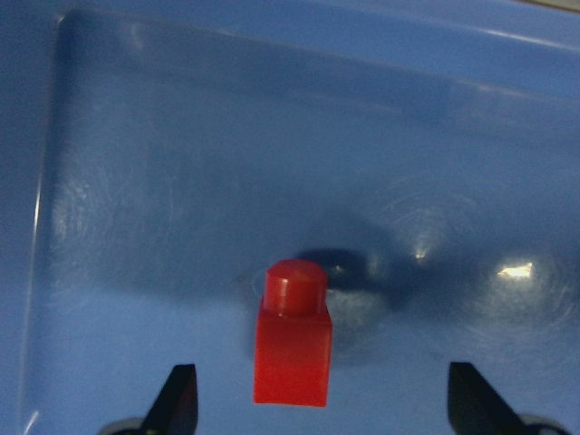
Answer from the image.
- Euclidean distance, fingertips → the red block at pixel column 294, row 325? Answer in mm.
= 20
